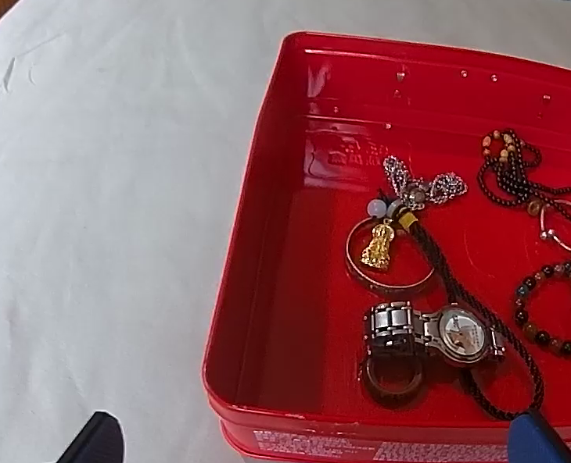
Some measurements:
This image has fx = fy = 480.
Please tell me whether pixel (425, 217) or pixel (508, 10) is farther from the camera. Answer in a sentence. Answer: That would be pixel (508, 10).
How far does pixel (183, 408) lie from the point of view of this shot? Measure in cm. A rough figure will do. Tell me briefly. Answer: 20 cm from the camera.
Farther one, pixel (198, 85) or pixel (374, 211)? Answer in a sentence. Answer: It would be pixel (198, 85).
